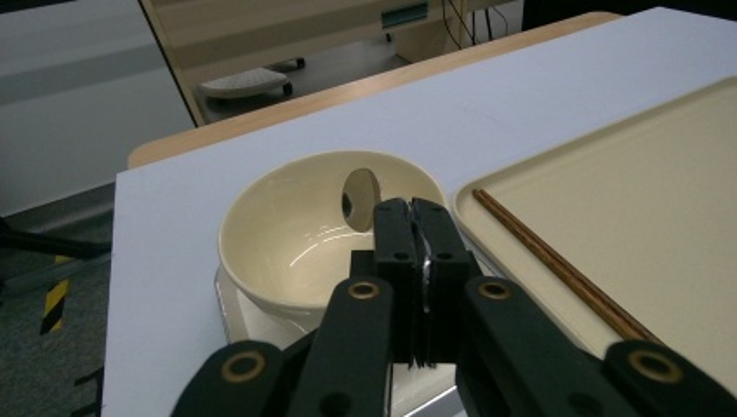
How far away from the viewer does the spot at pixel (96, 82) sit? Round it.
Approximately 114 cm.
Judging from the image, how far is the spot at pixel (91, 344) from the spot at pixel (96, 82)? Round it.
Approximately 77 cm.
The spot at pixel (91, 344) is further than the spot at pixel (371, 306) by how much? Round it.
Approximately 90 cm.
